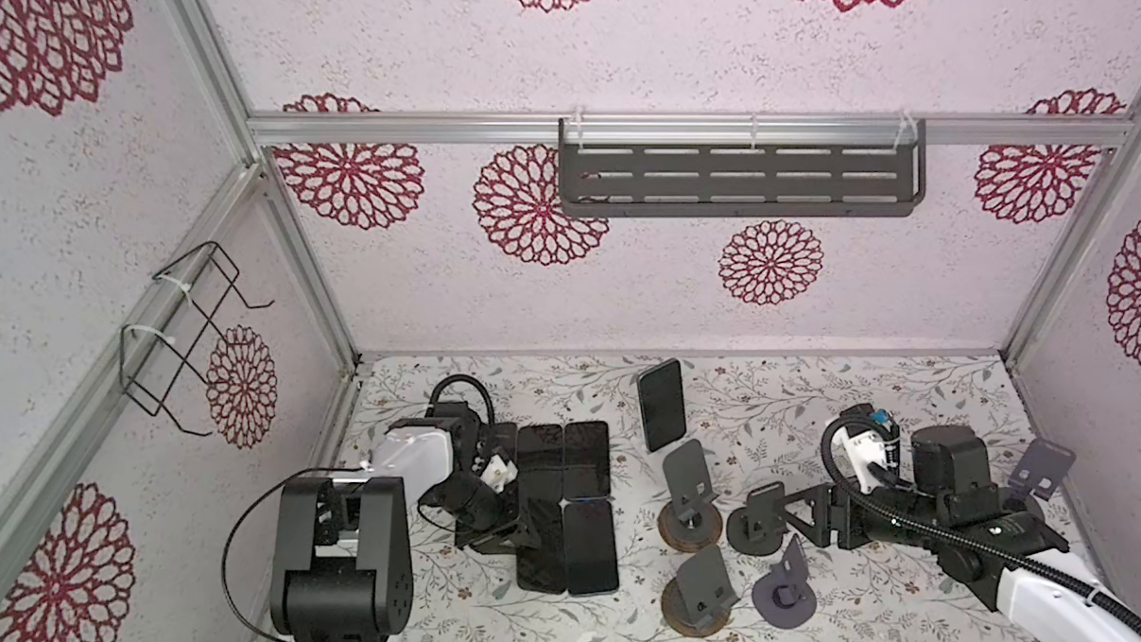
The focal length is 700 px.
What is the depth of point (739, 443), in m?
1.117
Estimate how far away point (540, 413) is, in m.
1.166
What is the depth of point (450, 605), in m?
0.945
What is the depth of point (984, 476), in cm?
63.8
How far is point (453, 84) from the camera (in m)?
0.918
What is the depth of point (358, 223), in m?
1.075
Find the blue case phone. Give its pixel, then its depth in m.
(585, 455), 1.101 m
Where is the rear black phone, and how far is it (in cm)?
(661, 391), 100.5 cm
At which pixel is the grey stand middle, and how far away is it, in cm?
(758, 529), 96.3 cm
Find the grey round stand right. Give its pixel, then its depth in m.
(1038, 471), 0.982 m
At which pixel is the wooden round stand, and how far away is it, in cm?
(699, 599), 87.5 cm
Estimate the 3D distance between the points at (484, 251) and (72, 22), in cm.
53.9
